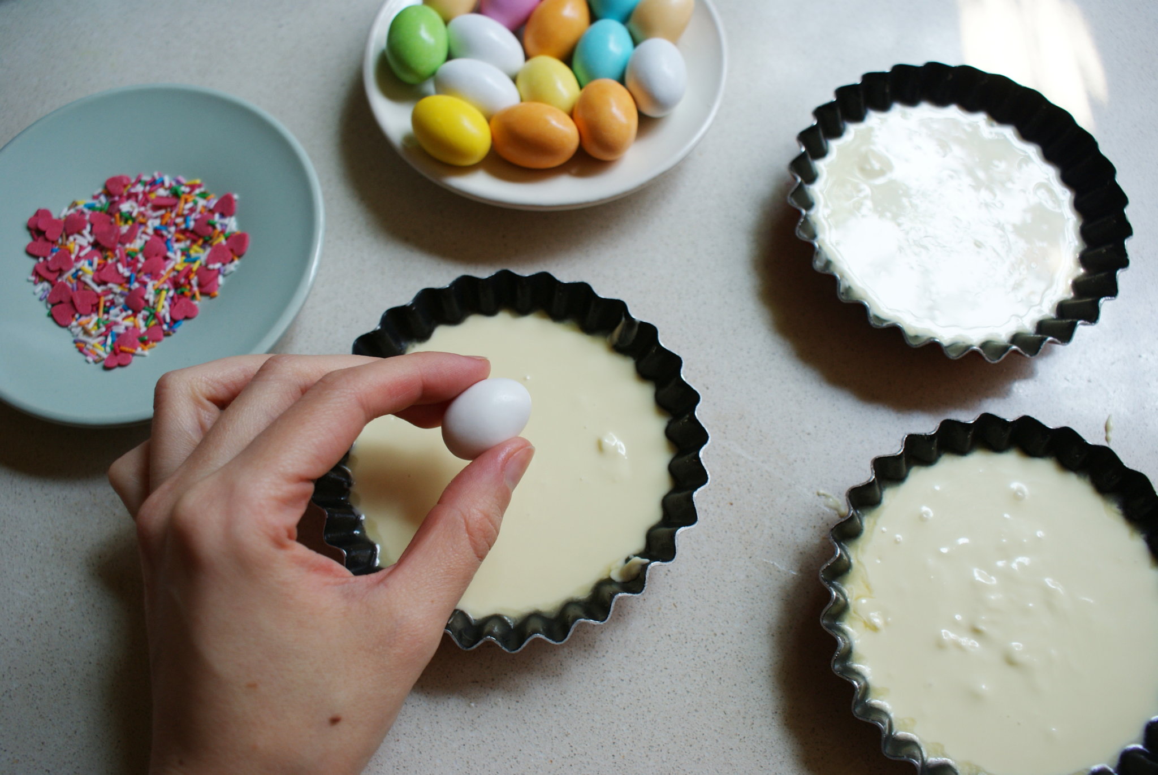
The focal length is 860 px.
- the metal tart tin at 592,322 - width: 120 mm
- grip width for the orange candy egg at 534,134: 22 mm
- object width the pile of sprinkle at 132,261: 76 mm
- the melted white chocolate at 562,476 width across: 96 mm
